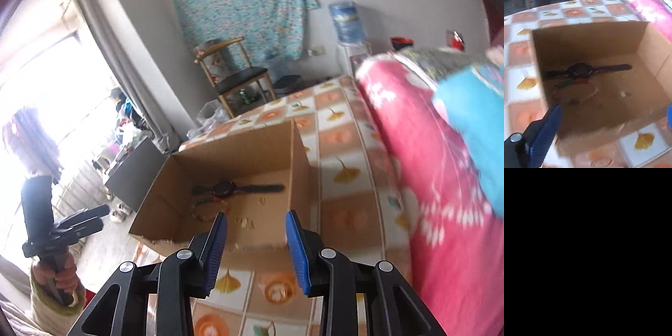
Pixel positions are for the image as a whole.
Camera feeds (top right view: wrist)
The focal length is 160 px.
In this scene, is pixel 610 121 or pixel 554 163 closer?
pixel 554 163

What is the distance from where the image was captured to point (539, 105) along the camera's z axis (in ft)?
1.080

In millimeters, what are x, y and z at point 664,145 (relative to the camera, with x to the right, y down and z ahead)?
(161, 143, 300)

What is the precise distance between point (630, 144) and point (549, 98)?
19.4 centimetres

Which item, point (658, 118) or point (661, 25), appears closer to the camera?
point (658, 118)

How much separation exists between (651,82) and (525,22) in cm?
46.0

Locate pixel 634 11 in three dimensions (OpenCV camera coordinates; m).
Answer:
(0.214, -0.340, 0.662)

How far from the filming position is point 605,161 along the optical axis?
275 mm

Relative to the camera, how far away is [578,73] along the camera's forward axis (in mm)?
370

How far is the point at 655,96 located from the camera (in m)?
0.374

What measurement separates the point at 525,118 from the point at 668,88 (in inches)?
13.74

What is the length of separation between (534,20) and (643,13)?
0.514m

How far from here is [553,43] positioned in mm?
333

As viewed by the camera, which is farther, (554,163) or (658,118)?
(658,118)

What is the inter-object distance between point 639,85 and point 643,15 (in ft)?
1.533

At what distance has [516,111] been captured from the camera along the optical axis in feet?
1.014

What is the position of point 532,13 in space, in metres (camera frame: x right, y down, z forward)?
(-0.226, -0.266, 0.543)

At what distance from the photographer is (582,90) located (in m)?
0.360

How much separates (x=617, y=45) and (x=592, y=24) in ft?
0.347

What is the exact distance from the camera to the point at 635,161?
0.278 m

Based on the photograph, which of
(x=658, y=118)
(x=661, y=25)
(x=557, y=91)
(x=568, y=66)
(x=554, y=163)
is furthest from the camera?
(x=661, y=25)

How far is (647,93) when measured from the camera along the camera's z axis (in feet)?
1.242

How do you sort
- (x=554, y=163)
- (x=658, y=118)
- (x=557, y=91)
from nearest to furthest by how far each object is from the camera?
1. (x=554, y=163)
2. (x=658, y=118)
3. (x=557, y=91)
